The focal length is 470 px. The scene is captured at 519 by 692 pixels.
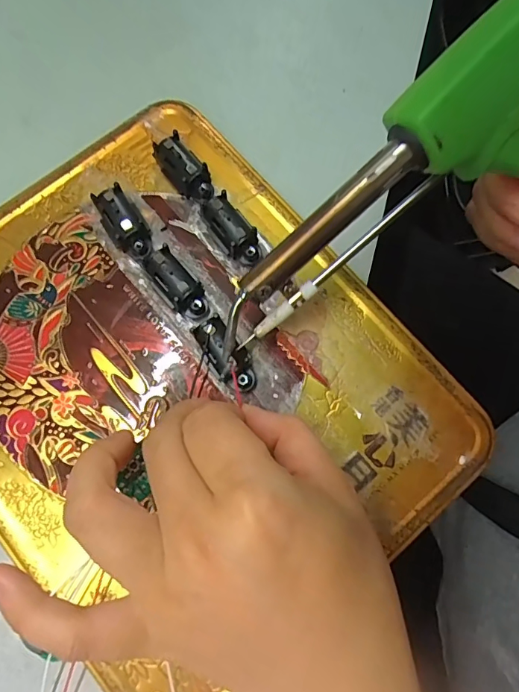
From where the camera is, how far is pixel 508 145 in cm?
17.0

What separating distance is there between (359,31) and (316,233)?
17.9cm

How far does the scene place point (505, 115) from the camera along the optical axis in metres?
0.164

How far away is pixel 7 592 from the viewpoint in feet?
0.431

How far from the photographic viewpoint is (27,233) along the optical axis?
22.4cm

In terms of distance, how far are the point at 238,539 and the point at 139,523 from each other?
1.21 inches

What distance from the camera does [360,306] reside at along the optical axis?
22.0 centimetres

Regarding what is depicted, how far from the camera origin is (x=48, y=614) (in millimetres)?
131

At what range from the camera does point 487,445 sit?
20.7 cm

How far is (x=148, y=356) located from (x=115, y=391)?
2.1cm

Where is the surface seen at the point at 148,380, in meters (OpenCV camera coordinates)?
(-0.050, 0.015, 0.209)

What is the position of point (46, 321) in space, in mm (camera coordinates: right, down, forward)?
(-97, -11, 214)

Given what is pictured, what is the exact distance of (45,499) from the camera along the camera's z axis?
0.197m

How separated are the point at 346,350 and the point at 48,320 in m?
0.137

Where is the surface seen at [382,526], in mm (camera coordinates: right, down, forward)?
(52, 76, 197)

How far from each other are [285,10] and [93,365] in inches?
9.52

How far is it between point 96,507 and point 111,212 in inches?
5.35

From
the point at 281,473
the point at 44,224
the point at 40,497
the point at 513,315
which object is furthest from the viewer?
the point at 513,315

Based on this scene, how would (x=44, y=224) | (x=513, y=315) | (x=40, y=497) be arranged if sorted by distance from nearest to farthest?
(x=40, y=497) < (x=44, y=224) < (x=513, y=315)

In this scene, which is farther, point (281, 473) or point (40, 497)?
point (40, 497)

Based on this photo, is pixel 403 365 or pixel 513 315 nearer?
pixel 403 365

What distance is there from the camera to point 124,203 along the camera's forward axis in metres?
0.220

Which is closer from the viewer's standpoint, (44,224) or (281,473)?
(281,473)
